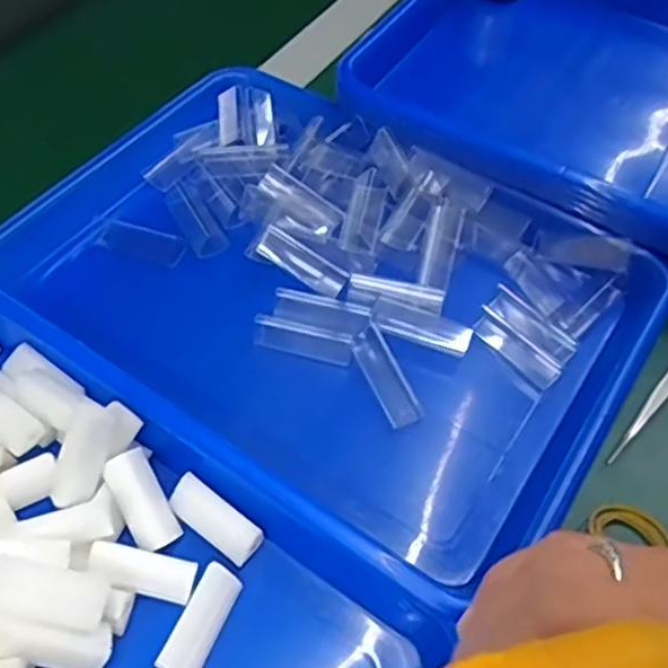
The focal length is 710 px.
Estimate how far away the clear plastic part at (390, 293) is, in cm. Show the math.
Opposite edges: (348, 287), (443, 302)
Real span ≈ 5.3 cm
Span in pixels = √((443 - 348)² + (302 - 287)²) = 96 px
Depth = focal length × real span / span in pixels = 710 × 5.3 / 96 = 39.2 cm
